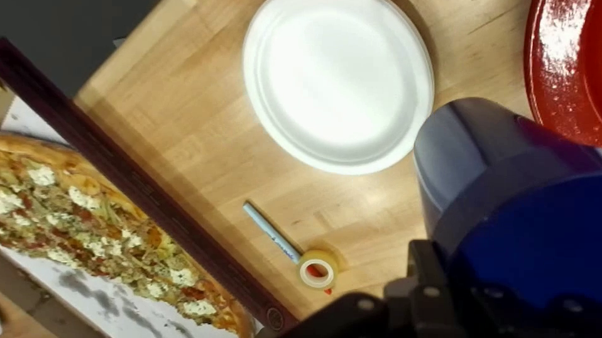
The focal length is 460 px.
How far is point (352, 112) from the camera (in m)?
0.373
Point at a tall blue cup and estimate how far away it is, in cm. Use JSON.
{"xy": [555, 223], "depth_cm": 19.8}
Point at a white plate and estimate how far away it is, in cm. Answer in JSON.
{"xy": [337, 63], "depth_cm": 35.2}
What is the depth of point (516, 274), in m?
0.204
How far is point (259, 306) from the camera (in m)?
0.557
